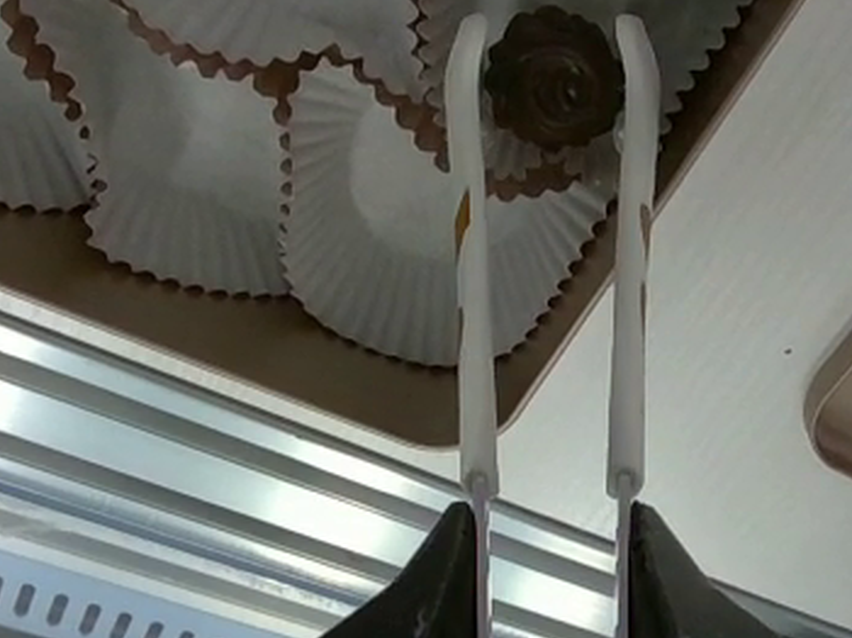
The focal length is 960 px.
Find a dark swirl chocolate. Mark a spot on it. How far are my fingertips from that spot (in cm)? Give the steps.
Where the fingertips would meet: at (550, 511), depth ≈ 14.9 cm
Dark swirl chocolate: at (553, 69), depth ≈ 18.9 cm
Forward = object depth - fingertip depth = 18.9 - 14.9 = 4.0 cm
Right of the fingertips ≈ 0.0 cm
Down from the fingertips ≈ -8.2 cm
Straight-line distance = sqrt(forward^2 + right^2 + down^2) = sqrt(4.0^2 + 0.0^2 + (-8.2)^2) = 9.1 cm
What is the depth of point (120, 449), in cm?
29.3
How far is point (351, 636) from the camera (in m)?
0.092
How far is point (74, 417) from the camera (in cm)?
28.5
